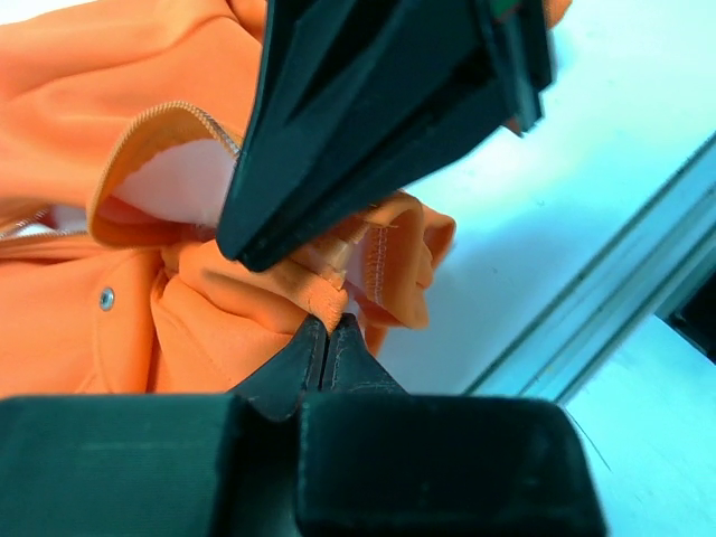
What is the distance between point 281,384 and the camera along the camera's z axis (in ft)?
0.28

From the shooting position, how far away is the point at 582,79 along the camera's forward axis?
1.190 feet

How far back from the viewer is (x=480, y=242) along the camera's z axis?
0.32 meters

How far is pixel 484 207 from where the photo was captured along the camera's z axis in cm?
32.5

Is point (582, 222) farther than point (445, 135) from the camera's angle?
Yes

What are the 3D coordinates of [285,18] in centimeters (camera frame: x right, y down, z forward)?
(-1.8, -7.2, 12.3)

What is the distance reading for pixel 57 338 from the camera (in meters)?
0.29

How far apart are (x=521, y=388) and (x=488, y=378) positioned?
22 millimetres

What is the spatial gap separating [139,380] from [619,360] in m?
0.29

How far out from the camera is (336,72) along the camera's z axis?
0.11 m

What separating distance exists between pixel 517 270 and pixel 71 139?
36.1cm

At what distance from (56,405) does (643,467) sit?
0.31 meters

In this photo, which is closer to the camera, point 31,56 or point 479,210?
point 479,210

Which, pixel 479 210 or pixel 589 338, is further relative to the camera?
pixel 479 210

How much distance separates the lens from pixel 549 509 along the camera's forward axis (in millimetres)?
29

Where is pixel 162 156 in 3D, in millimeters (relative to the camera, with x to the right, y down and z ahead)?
(-67, -42, 158)

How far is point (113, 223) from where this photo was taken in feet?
0.58
